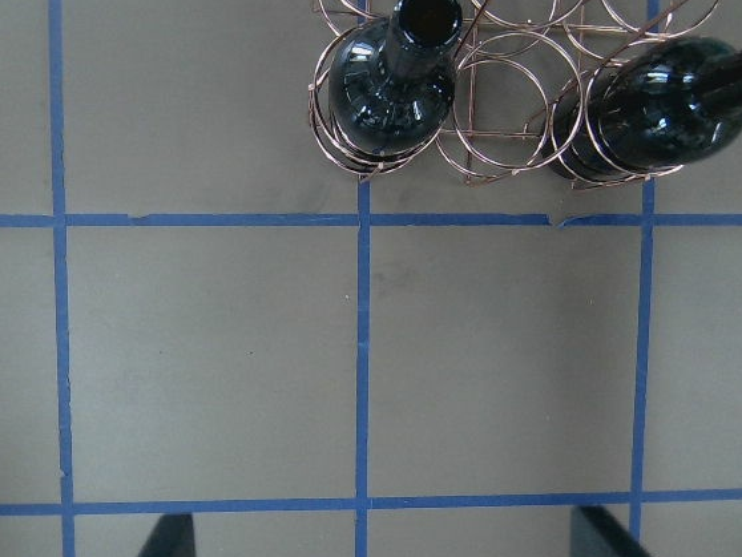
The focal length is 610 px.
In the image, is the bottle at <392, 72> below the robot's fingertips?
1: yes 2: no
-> 2
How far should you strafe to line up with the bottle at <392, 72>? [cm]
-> 1.6 cm right.
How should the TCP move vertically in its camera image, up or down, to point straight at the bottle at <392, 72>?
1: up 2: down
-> 1
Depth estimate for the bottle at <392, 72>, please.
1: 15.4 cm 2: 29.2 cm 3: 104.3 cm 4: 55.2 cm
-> 2
